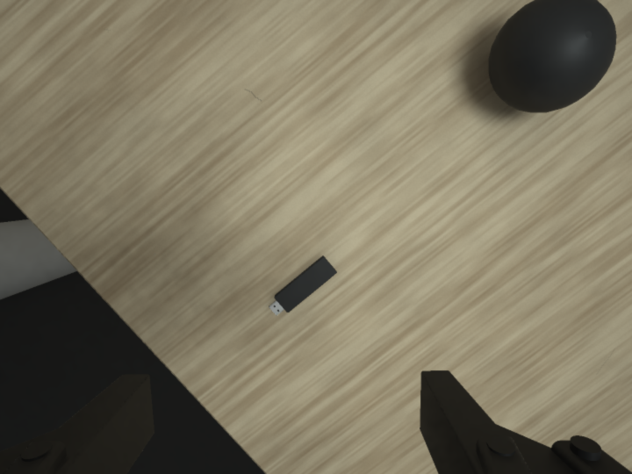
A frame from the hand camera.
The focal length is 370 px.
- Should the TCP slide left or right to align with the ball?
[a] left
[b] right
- b
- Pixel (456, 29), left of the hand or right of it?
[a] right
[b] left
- a
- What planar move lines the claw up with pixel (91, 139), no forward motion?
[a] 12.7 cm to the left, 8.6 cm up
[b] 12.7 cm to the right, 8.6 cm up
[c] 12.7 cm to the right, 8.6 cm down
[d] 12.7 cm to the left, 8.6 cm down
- a
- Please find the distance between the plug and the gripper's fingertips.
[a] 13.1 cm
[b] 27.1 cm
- a
